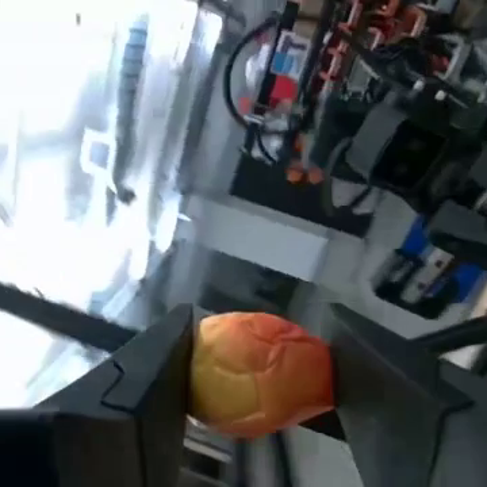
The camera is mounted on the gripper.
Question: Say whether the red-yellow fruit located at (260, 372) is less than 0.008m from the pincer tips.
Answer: No

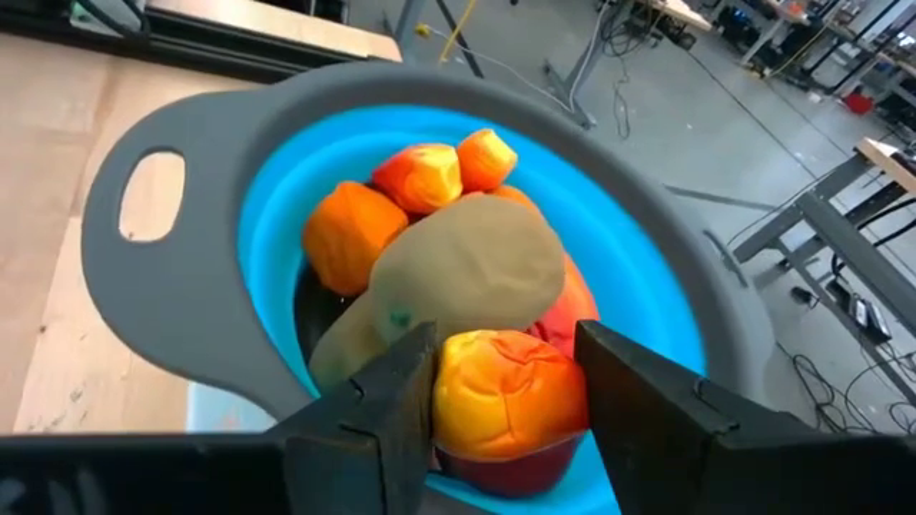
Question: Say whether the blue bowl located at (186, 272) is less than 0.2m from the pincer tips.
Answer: Yes

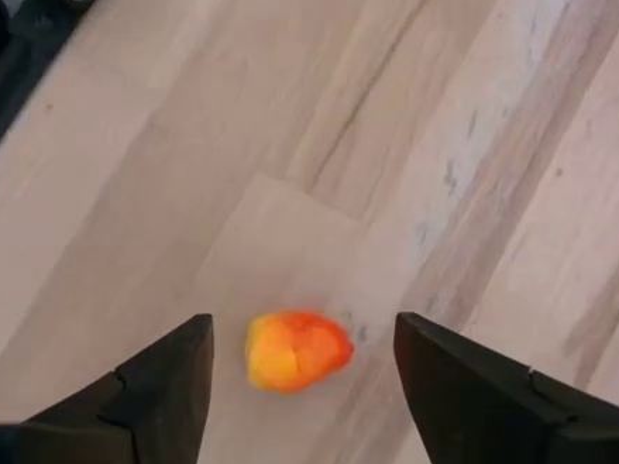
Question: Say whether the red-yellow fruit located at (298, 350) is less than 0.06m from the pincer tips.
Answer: Yes

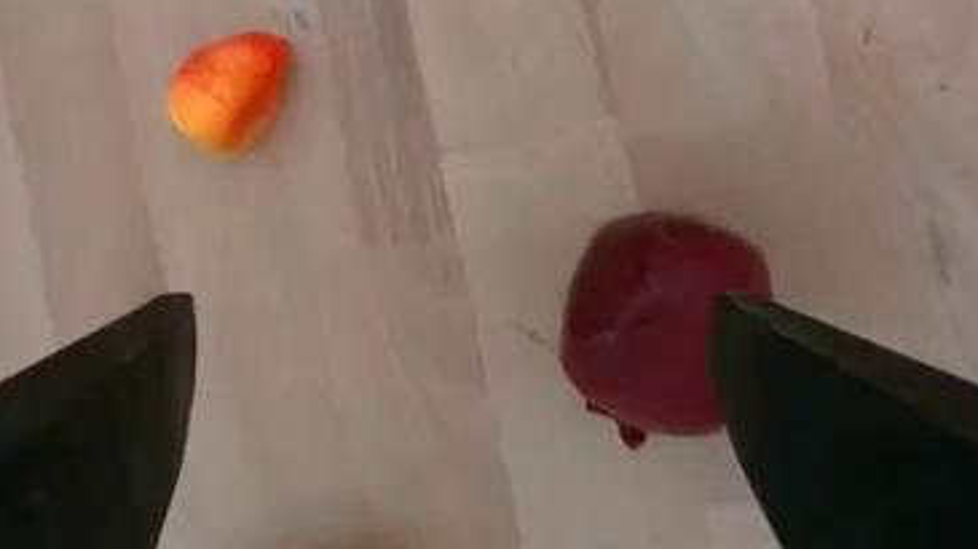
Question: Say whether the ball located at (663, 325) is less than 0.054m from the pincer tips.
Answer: No

